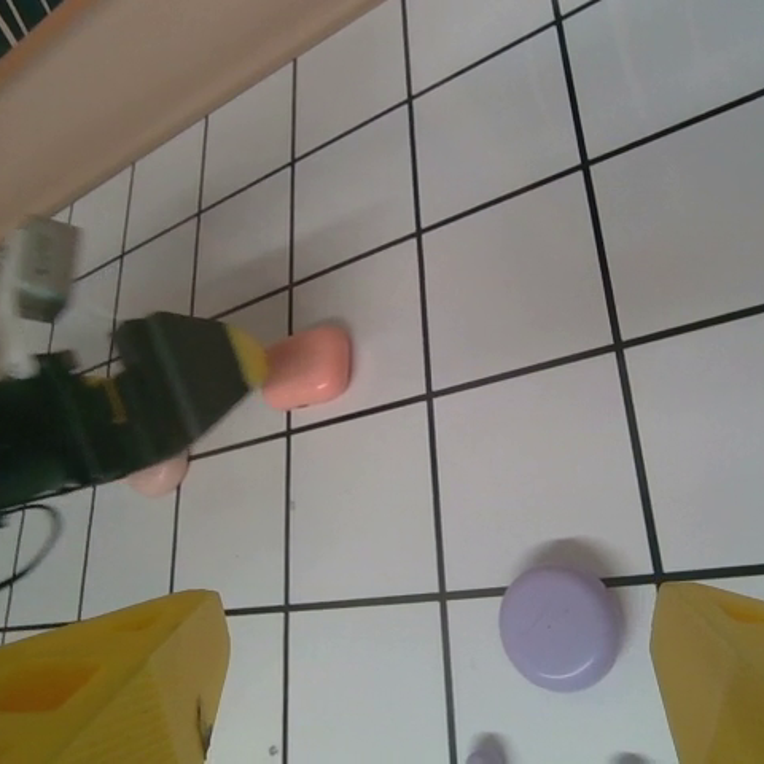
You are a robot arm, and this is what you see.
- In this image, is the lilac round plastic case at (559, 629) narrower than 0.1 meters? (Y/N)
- Y.
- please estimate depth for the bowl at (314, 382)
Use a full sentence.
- I'd need a view that shows the bowl, and this one doesn't.
